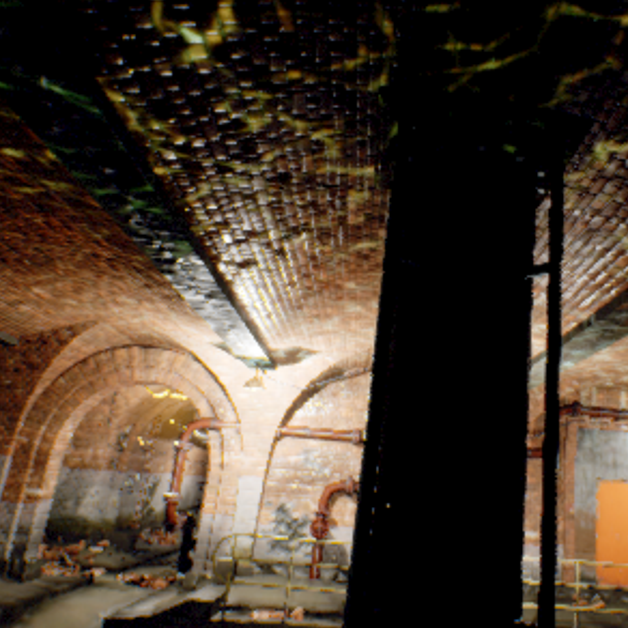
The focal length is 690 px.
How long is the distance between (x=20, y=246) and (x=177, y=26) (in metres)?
6.37

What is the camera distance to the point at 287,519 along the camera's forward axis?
1478cm

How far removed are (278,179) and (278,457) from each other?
32.9 ft

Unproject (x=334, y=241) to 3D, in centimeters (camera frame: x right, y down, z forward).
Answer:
(26, -81, 751)

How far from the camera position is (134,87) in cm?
448

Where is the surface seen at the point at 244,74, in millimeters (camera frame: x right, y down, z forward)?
(-423, -1532, 4385)

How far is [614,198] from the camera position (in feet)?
17.1

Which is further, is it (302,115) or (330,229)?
(330,229)

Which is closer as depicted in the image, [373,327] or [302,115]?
[302,115]

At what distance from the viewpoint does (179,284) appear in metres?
8.49

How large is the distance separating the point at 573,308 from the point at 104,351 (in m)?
10.9

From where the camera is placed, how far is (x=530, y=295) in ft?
15.0

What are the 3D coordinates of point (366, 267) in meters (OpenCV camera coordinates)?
(0.68, -0.59, 8.39)

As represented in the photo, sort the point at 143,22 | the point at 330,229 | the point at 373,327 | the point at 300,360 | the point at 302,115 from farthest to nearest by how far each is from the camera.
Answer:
the point at 300,360 → the point at 373,327 → the point at 330,229 → the point at 302,115 → the point at 143,22

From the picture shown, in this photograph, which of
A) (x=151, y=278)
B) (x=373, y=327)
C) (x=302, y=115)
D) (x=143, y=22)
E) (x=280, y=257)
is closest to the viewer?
(x=143, y=22)

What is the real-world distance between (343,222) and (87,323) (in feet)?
27.6

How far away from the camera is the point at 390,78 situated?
14.3 feet

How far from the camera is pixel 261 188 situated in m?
6.09

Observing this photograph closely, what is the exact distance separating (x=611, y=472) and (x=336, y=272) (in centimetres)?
933

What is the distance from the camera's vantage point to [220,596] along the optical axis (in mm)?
12915

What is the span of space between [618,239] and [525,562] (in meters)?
10.3

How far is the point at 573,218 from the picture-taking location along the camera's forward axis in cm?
580
